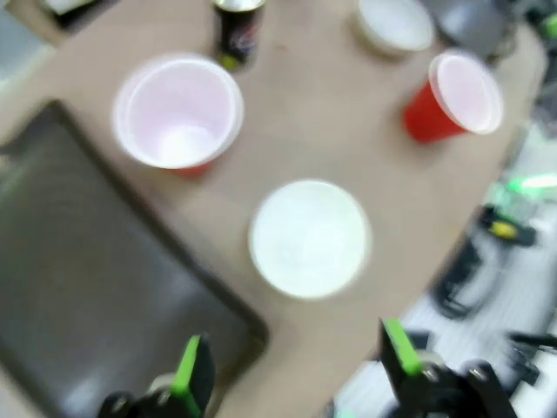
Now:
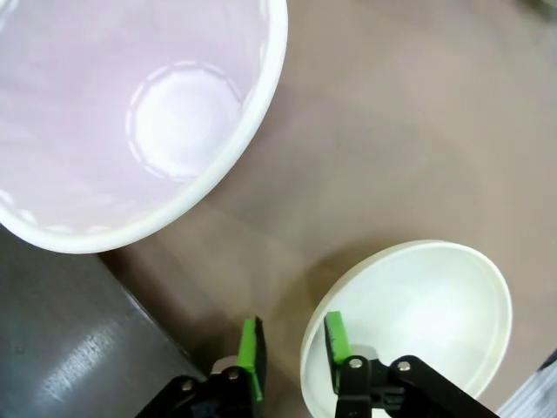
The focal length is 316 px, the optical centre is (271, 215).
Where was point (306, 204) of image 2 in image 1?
[227, 175]
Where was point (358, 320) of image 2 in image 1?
[258, 221]
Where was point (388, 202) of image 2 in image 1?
[268, 171]
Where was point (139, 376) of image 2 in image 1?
[151, 270]
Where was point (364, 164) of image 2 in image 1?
[253, 155]
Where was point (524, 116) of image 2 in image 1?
[355, 117]
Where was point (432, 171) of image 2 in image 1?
[291, 154]
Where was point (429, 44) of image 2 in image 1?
[285, 91]
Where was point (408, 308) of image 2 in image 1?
[284, 215]
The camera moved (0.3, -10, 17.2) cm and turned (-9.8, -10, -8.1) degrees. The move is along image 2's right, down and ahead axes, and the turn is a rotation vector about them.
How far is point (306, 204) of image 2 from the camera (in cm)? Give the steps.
In image 1: (227, 175)
Lens distortion: small
With the camera's turn undone = (227, 175) rotated by (9.8, 10, 8.1) degrees = (292, 117)
Parallax in y = 117 - 204 = -87 px
Pixels from centre = 117 - 215 = -98 px
Depth = (focal length · move down - pixels from centre · move ahead) / parallax = (316 · (-10) - (-98) · 17.2) / (-87) = (-3160 - (-1685.6)) / (-87) = -1474.4 / (-87) = 16.9 cm
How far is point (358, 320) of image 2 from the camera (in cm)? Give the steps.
In image 1: (258, 221)
Lens distortion: too large to triangulate
Depth by eye ≈ 14.9 cm
